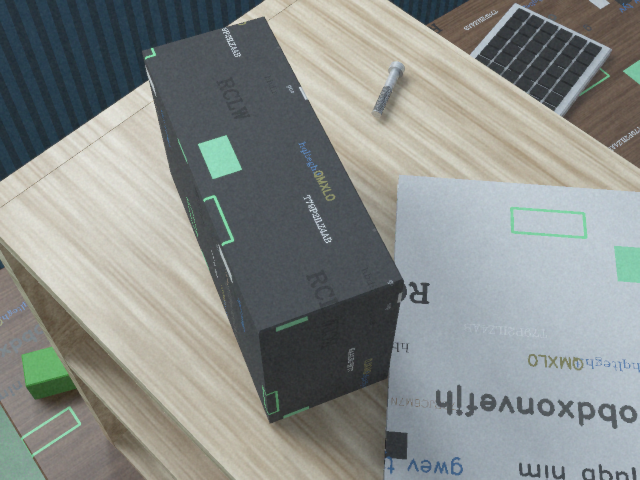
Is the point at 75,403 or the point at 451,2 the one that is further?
the point at 451,2

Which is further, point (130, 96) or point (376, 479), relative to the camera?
point (130, 96)

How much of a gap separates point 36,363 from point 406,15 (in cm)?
46.7

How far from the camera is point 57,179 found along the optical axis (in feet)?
1.591

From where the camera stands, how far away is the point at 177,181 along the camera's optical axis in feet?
1.504

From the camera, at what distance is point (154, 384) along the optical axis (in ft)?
1.381

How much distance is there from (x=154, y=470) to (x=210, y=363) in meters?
0.372

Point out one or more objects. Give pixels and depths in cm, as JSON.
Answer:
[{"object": "bolt", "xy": [388, 87], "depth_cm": 51.3}]

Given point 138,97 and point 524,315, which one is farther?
point 138,97

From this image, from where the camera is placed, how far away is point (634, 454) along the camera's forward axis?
39.3cm

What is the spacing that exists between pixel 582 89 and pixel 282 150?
71.5 centimetres

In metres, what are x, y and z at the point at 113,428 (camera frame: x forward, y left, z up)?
(0.755, 0.177, -0.162)

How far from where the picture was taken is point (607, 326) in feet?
1.402

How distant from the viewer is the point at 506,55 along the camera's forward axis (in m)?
1.018

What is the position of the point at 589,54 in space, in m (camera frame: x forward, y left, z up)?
(1.023, -0.314, 0.216)

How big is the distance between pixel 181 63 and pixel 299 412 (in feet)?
0.561

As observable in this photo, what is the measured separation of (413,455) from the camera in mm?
393

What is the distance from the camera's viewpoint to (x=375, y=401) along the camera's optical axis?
1.368 feet
